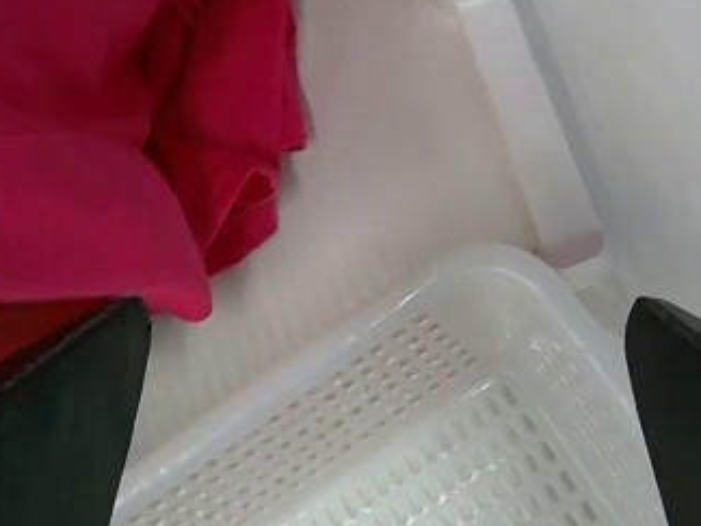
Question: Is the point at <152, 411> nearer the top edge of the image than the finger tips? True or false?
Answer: False.

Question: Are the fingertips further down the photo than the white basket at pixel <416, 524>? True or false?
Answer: False.

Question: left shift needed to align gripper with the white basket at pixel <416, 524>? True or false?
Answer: False.

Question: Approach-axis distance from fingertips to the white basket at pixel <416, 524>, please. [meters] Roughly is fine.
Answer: Around 0.06 m.

